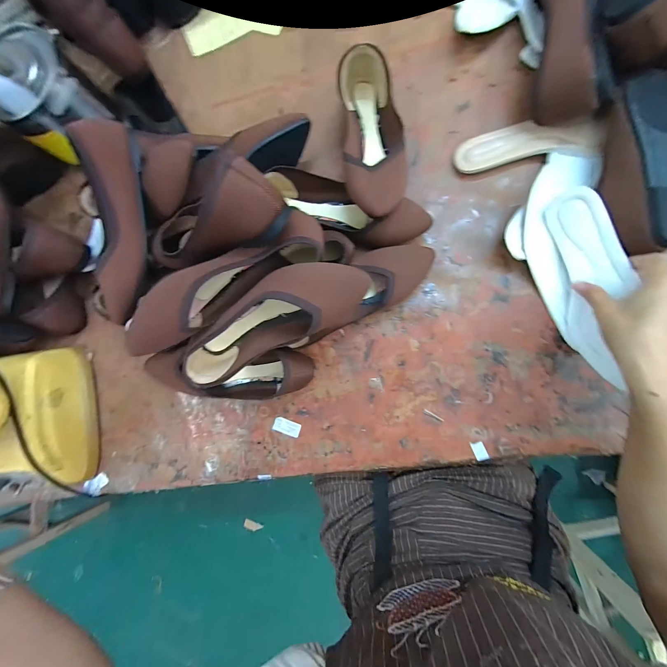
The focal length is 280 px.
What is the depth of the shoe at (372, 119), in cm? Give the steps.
Edges: (365, 43), (378, 218)
Real span across the line of sight ≈ 23.9 cm
Span in pixels = √((378 − 365)² + (218 − 43)²) = 175 px
Depth = focal length × real span ÷ span in pixels = 280 × 23.9 ÷ 175 = 38.2 cm
